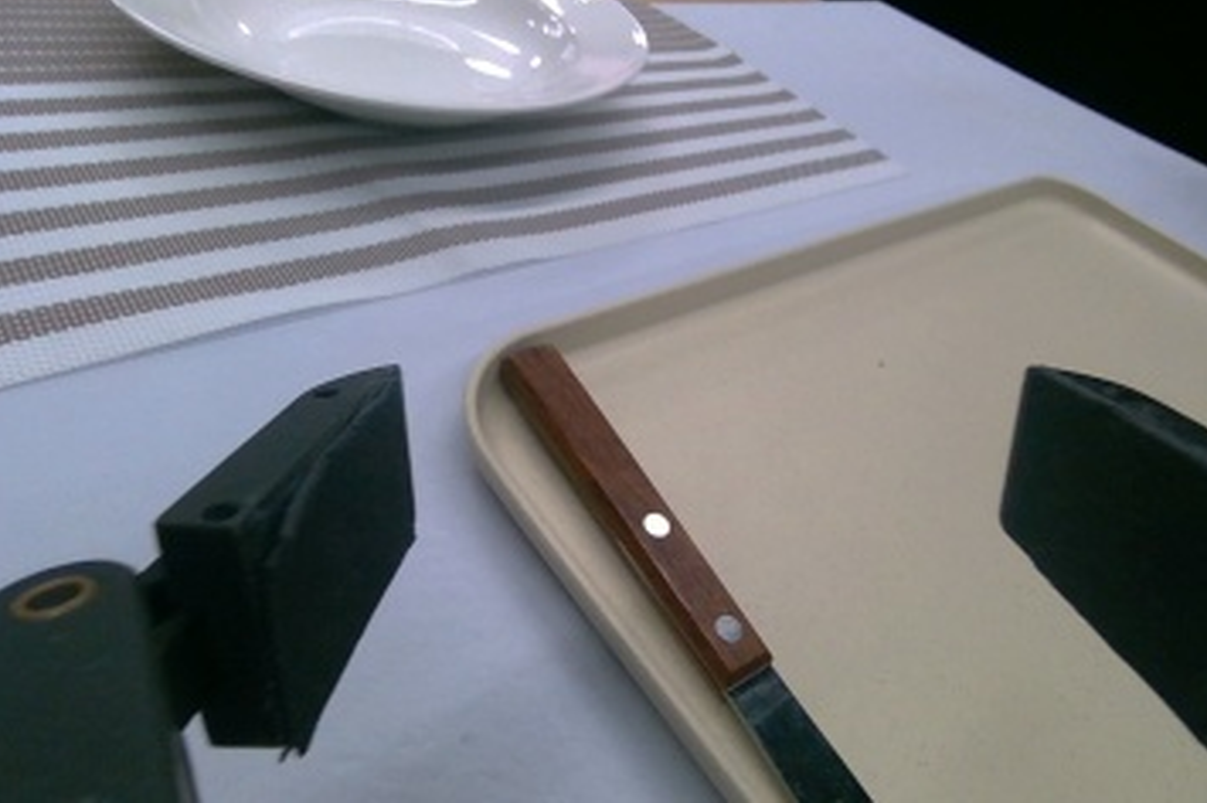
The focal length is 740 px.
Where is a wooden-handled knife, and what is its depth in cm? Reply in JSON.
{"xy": [613, 488], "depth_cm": 17.0}
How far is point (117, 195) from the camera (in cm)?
22.2
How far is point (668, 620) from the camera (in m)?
0.161
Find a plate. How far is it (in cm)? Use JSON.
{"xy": [423, 56], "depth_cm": 33.0}
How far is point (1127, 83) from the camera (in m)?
0.624
